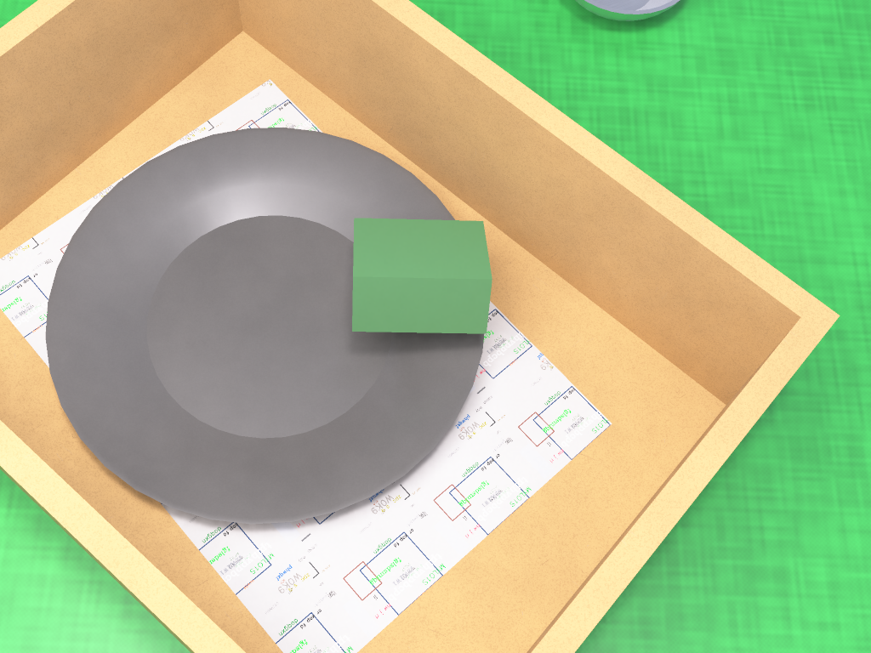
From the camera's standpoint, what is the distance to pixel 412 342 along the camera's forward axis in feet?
2.037

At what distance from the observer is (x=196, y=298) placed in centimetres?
62.8

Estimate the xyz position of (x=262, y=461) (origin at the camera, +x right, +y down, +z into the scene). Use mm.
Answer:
(-90, 70, 587)

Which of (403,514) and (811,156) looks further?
(811,156)

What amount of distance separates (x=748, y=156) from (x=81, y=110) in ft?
1.306

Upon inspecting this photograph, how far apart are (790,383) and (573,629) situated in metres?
0.249

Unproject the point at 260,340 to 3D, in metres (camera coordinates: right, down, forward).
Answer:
(-0.096, 0.008, 0.620)

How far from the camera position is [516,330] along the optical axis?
2.088ft

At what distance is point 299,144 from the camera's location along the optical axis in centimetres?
65.7

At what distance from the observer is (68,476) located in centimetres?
58.7

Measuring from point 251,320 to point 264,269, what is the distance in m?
0.032

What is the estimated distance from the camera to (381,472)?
22.81 inches

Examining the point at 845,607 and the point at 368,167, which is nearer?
the point at 845,607

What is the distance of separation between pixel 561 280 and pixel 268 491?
0.682ft

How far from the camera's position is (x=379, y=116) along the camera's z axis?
0.665 metres

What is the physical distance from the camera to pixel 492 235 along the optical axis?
2.167 feet

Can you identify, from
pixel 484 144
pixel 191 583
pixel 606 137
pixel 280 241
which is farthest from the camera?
pixel 606 137
